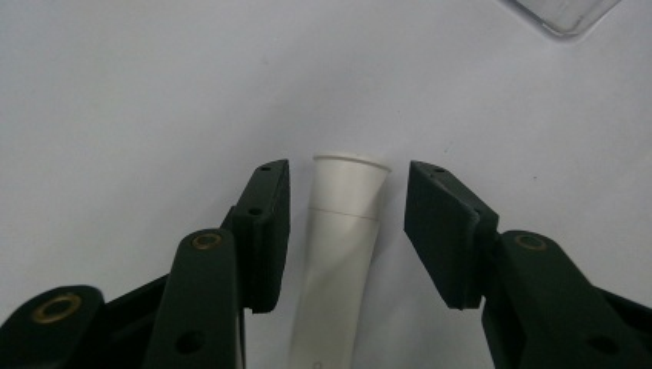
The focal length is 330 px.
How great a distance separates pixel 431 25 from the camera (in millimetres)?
132

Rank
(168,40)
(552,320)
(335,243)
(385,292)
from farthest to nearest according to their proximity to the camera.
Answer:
(168,40) > (385,292) > (335,243) > (552,320)

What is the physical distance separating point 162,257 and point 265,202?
75 millimetres

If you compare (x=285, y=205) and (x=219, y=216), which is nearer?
(x=285, y=205)

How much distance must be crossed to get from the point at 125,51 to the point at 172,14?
0.085 ft

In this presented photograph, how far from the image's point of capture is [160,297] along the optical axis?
6.6cm

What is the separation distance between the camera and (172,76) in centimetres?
13.9

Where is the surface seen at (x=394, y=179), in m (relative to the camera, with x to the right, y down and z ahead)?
(0.026, -0.002, 0.126)

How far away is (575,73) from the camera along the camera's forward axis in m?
0.122

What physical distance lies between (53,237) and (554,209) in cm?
19.4

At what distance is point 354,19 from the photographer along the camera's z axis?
0.135 metres

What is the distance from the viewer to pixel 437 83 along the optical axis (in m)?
0.129

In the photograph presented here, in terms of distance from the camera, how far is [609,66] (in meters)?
0.121

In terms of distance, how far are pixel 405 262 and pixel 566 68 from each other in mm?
94

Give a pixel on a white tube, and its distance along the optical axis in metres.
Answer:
(343, 246), 0.089 metres

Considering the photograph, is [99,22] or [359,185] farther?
[99,22]

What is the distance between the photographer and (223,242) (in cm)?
7.0

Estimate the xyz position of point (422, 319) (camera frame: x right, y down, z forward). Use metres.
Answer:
(0.034, 0.048, 0.118)
